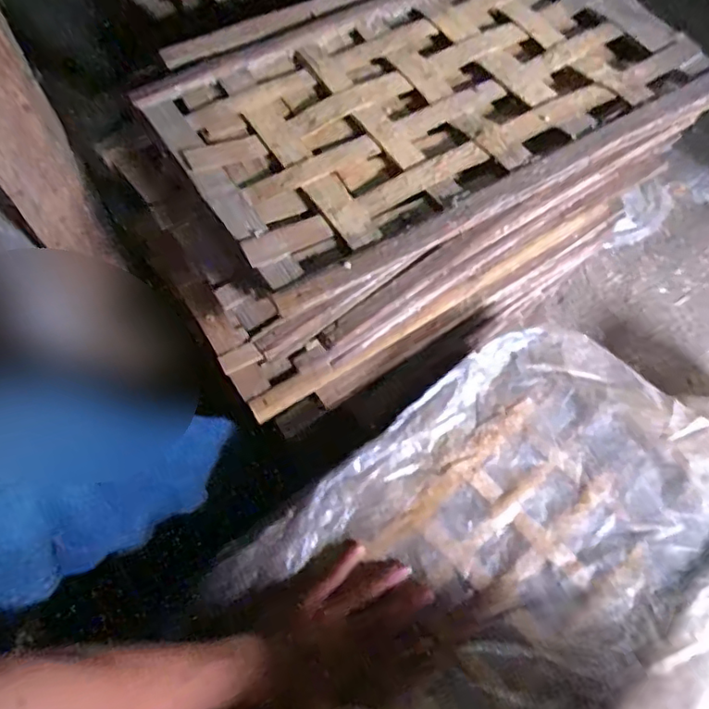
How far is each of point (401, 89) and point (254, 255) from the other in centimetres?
26.9

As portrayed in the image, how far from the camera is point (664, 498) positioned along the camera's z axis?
60.8cm

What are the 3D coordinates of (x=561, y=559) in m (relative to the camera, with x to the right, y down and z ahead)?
(0.215, 0.212, 0.592)

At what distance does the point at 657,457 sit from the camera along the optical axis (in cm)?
63.0

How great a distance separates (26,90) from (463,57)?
0.458 m

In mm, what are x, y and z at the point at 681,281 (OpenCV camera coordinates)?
(584, -129, 990)

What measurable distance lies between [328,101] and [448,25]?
19.1 centimetres

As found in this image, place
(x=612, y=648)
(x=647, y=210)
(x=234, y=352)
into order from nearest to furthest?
(x=612, y=648)
(x=234, y=352)
(x=647, y=210)

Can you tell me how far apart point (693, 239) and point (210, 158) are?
903 mm

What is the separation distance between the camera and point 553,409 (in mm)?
668

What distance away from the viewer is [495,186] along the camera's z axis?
0.542 metres

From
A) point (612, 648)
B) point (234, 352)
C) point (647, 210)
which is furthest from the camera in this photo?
point (647, 210)

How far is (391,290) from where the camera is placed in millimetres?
579

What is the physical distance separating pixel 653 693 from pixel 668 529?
15.8cm

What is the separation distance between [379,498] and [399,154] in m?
0.361

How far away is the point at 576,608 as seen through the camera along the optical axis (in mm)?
563

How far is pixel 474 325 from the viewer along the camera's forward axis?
0.856 meters

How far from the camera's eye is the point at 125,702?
0.369 meters

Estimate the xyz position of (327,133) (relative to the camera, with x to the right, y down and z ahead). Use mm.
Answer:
(-28, -230, 598)

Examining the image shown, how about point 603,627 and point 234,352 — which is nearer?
point 603,627

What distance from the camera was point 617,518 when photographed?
60.5cm

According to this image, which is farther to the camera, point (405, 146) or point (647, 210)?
point (647, 210)
